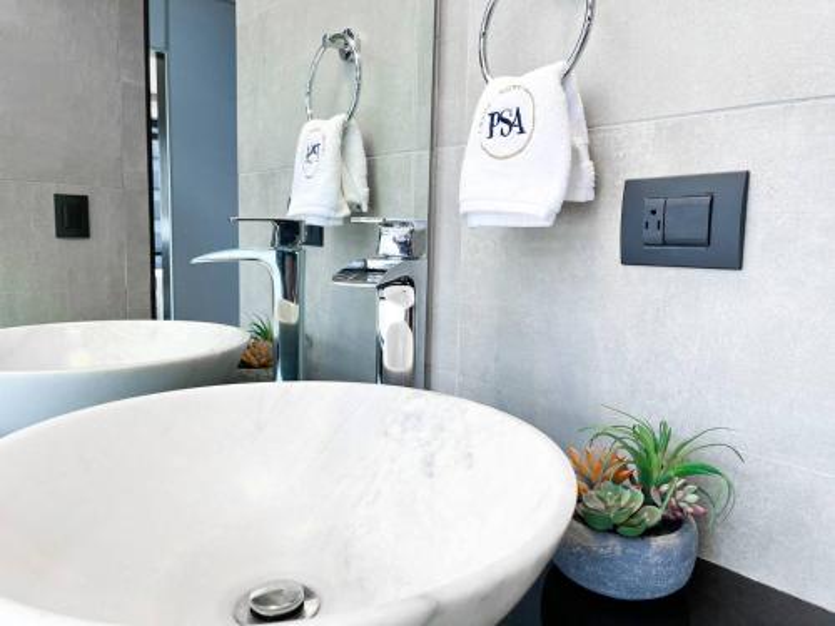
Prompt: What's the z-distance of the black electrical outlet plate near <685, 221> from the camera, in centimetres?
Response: 77.6

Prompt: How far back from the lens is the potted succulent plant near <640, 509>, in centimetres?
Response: 71.1

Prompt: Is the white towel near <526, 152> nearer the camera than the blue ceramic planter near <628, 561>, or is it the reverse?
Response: blue ceramic planter

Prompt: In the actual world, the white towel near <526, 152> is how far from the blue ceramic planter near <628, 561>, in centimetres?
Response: 40.8

